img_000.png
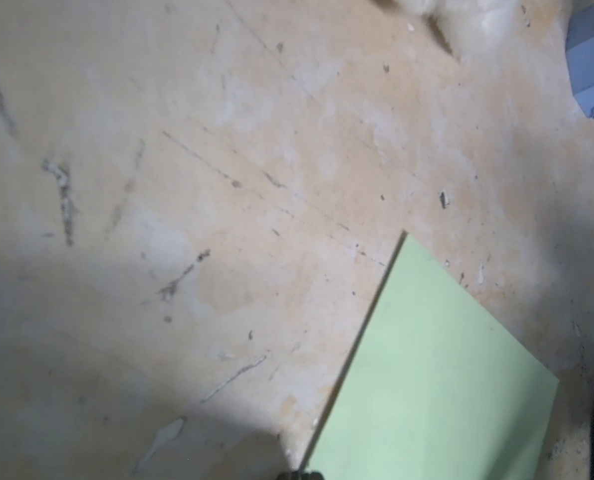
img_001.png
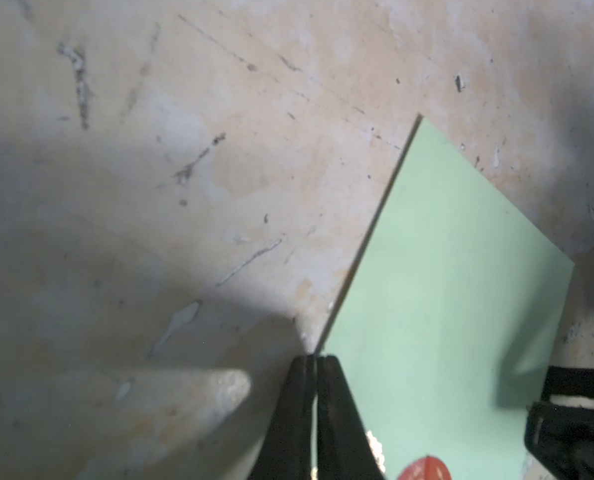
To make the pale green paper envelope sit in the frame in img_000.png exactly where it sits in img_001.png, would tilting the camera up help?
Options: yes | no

no

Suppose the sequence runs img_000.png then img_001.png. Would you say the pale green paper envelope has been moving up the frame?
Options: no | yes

yes

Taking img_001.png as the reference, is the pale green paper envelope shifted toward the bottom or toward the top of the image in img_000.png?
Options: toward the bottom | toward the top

toward the bottom

